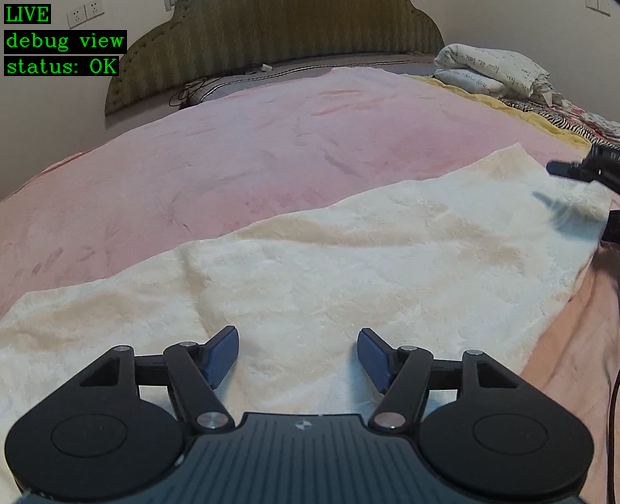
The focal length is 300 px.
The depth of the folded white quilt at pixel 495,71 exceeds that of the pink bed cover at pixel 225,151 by 37cm.
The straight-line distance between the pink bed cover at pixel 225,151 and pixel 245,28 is 125cm.
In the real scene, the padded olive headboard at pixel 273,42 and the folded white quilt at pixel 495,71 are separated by 105cm, point to point.
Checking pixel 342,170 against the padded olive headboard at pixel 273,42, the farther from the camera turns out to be the padded olive headboard at pixel 273,42.
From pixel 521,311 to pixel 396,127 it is 32cm.
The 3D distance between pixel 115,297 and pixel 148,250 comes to 7cm.
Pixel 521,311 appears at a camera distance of 16cm.
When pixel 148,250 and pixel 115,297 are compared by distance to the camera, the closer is pixel 115,297.
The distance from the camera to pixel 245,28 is 117cm.
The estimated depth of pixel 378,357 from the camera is 12cm.
